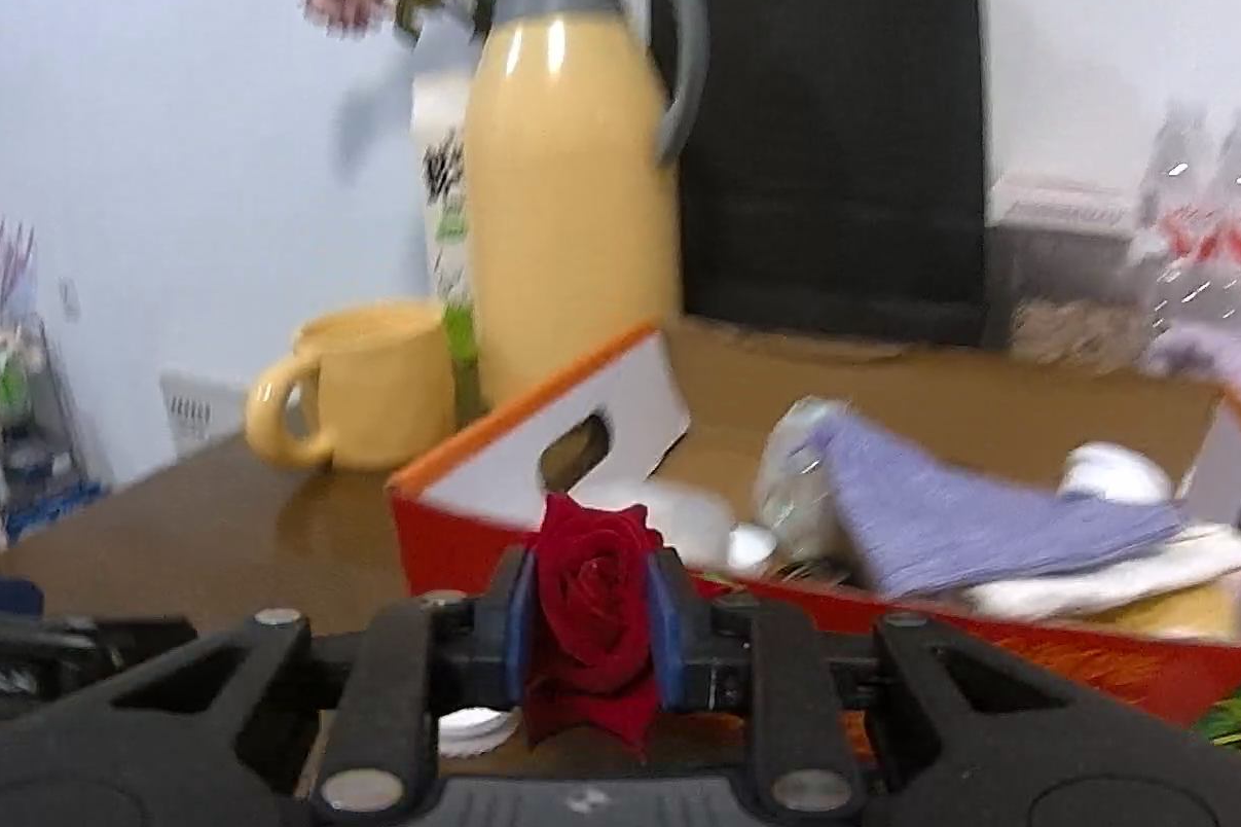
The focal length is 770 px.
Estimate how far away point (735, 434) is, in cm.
43.6
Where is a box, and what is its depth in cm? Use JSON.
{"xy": [683, 402], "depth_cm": 44.5}
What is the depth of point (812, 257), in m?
0.527
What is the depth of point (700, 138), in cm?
54.8
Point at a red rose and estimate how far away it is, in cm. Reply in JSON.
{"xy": [591, 639], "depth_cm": 11.9}
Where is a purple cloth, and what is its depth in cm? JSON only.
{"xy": [928, 527], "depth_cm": 20.5}
